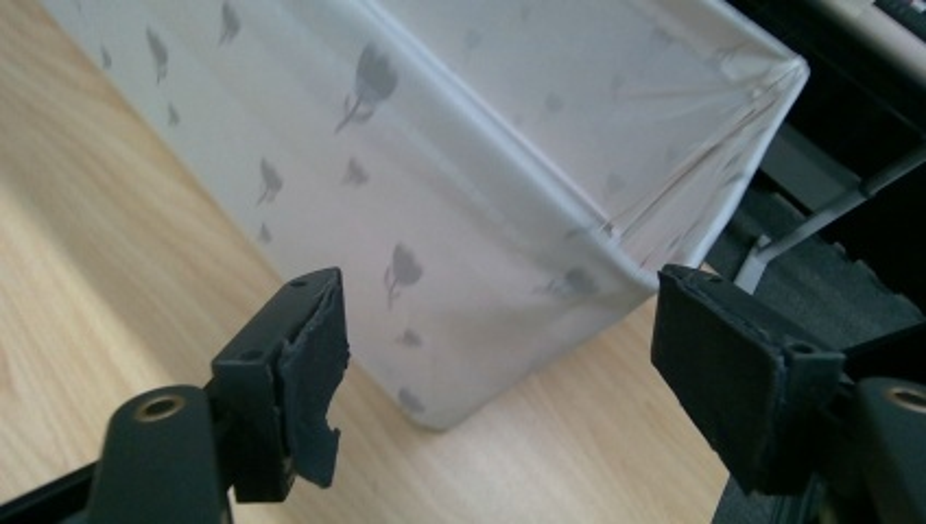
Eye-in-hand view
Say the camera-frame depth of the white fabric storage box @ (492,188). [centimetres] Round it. 15 cm
